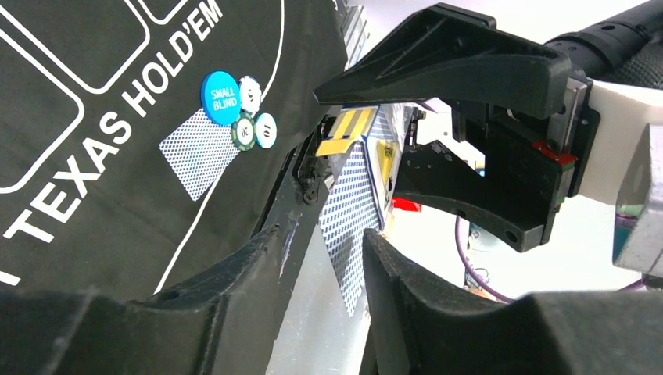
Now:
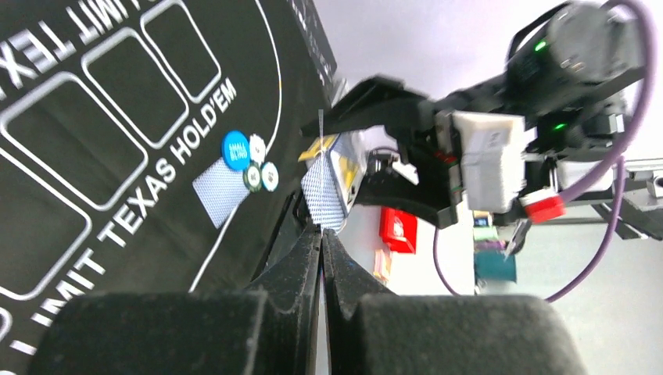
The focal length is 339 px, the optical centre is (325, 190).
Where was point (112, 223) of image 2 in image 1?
[29, 212]
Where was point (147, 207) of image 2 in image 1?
[88, 183]
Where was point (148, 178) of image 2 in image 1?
[88, 141]
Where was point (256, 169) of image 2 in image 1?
[249, 121]
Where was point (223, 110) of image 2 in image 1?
[203, 39]
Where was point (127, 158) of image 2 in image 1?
[51, 113]
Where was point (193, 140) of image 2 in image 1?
[158, 82]
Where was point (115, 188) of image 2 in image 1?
[32, 159]
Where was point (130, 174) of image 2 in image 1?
[56, 137]
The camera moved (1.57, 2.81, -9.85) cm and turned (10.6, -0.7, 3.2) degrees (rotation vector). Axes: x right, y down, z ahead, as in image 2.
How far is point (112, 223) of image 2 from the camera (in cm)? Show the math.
Match in image 1: (29, 212)
Lens distortion: small
With the camera's turn undone = (29, 212) rotated by (-10.6, 0.7, -3.2) degrees = (30, 293)
Parallax in x = 30 - 112 = -82 px
Pixels from centre = 30 - 325 = -295 px
Depth = (focal length × move right - pixels from centre × move ahead) / parallax = (339 × 1.57 - (-295) × (-9.85)) / (-82) = (532.23 - 2905.75) / (-82) = -2373.52 / (-82) = 28.9 cm
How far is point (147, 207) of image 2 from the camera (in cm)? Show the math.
Match in image 1: (88, 183)
Lens distortion: small
With the camera's turn undone = (88, 183) rotated by (-10.6, 0.7, -3.2) degrees = (92, 259)
Parallax in x = 92 - 147 = -55 px
Pixels from centre = 92 - 325 = -233 px
Depth = (focal length × move right - pixels from centre × move ahead) / parallax = (339 × 1.57 - (-233) × (-9.85)) / (-55) = (532.23 - 2295.05) / (-55) = -1762.82 / (-55) = 32.1 cm
